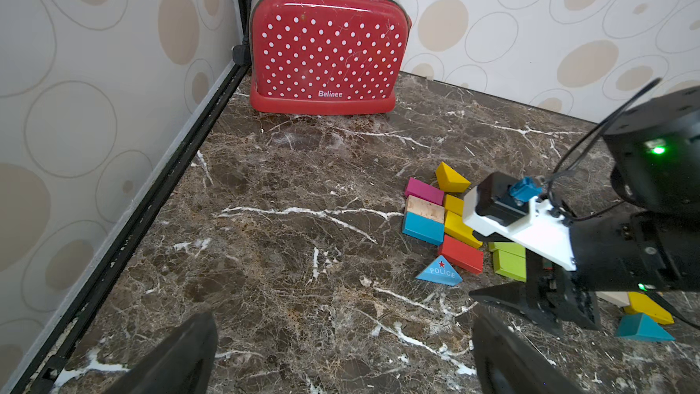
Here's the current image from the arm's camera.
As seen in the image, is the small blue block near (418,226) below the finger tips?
no
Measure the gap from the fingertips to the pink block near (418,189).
36.1 cm
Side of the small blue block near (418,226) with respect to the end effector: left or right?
right
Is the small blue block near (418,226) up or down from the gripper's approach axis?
down
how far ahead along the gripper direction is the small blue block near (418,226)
25.9 cm
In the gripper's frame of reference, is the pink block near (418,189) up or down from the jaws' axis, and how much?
down: 12.2 cm
